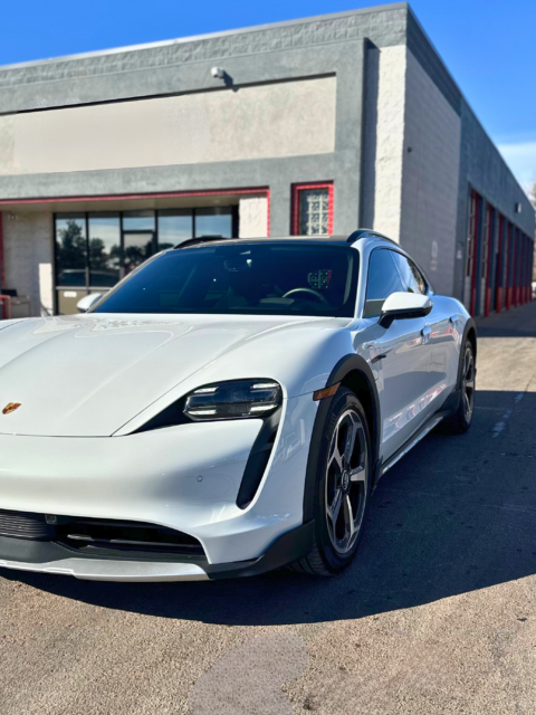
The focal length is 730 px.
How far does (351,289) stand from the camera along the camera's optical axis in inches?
151

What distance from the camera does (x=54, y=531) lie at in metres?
2.49

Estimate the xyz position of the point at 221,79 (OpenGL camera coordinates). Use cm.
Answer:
(-95, 567, -1478)

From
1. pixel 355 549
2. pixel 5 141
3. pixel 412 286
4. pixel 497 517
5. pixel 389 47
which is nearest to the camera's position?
pixel 355 549

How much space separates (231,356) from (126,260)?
16.4 m

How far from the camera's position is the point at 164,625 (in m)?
2.76

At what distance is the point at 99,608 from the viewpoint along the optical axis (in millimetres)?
2876

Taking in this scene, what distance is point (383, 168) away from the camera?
47.3ft

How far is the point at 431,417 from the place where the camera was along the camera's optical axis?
5.10 metres

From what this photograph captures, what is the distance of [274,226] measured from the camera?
14.9 metres

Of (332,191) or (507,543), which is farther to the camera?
(332,191)

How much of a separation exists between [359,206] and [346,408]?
38.3 feet

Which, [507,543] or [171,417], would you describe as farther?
[507,543]

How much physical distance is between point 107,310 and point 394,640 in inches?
93.2

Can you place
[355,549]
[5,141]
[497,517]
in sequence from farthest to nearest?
1. [5,141]
2. [497,517]
3. [355,549]

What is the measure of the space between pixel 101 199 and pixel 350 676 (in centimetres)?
1513

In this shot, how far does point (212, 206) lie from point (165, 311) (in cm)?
1357

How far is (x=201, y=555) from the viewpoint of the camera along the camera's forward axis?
2.45 m

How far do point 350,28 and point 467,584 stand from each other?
1342 cm

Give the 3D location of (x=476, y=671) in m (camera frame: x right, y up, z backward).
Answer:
(0.70, -1.06, -2.50)

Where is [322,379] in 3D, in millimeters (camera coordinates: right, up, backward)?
(214, -86, -2912)

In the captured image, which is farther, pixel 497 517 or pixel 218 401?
pixel 497 517

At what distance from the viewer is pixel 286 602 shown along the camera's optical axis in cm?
297
